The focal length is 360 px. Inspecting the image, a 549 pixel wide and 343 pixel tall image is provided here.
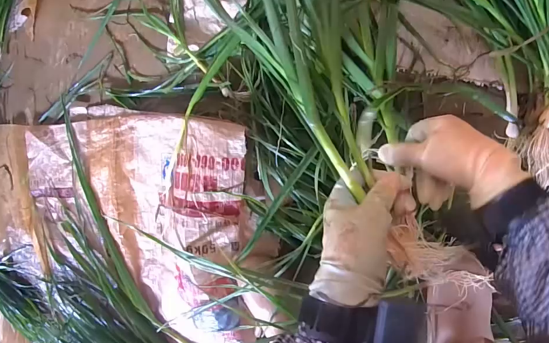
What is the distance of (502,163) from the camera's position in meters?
0.25

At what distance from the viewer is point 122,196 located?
1.911 feet

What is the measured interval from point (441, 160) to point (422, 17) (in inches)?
9.37

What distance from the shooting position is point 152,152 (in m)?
0.55

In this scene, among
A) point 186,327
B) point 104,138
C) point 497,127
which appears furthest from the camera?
point 104,138

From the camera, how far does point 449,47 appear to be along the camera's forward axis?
40.5 cm

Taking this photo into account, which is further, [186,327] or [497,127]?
[186,327]

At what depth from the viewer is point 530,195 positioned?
0.24 meters

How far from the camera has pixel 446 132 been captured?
0.30 meters

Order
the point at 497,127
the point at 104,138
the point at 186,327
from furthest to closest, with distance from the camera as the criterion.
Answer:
the point at 104,138
the point at 186,327
the point at 497,127

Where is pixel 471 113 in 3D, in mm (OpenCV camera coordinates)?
(241, -81, 403)

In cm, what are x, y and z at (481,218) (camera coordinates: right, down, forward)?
(17.9, 3.8, 27.5)

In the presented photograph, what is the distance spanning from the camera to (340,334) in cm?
25.5

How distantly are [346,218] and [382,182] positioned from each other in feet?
0.17

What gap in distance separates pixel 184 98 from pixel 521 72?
0.48 meters

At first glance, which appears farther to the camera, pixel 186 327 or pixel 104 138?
pixel 104 138

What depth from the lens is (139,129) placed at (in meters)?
0.55

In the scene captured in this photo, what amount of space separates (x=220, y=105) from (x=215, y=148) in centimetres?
8.1

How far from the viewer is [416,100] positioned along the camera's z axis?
0.43 metres

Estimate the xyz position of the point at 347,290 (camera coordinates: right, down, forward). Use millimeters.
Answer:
(53, 89, 257)

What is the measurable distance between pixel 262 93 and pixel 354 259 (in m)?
0.28

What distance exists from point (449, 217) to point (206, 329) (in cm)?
39.8
